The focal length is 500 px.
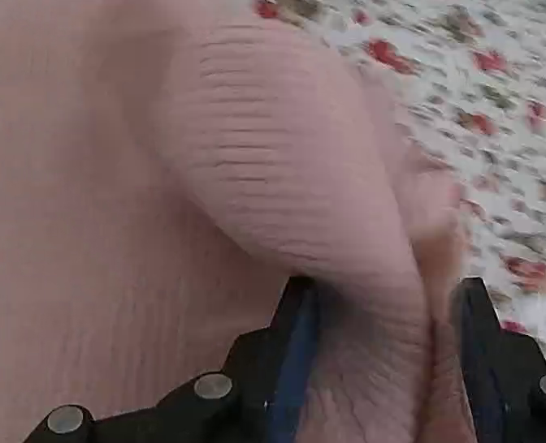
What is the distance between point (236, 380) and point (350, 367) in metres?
0.041

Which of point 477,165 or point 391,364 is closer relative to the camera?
point 391,364

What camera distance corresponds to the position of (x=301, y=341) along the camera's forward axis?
94 millimetres

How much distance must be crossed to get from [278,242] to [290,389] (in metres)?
0.032

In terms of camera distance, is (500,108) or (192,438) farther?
(500,108)

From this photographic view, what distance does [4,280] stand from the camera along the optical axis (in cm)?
12.6

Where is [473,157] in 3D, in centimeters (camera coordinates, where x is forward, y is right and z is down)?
(28.8, 12.2, -3.8)

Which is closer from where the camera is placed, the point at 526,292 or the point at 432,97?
the point at 526,292

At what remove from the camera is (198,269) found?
14.2cm

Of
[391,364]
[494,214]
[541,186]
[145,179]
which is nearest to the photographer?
[391,364]

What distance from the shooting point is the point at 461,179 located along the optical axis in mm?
276

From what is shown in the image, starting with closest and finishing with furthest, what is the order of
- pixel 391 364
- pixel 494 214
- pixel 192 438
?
pixel 192 438 < pixel 391 364 < pixel 494 214

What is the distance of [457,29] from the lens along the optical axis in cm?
33.6

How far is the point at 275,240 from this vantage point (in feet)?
0.343

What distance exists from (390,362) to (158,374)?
0.061m

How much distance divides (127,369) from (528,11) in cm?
44.9

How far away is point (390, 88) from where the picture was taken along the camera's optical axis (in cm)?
28.3

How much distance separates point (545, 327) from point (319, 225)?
0.716 ft

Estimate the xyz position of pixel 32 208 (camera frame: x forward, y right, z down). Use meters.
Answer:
(0.137, -0.072, -0.002)

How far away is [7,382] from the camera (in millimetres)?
115

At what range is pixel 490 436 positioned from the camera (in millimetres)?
72

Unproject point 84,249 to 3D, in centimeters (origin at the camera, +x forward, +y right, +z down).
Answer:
(13.8, -5.5, 0.9)

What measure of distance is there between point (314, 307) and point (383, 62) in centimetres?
22.4
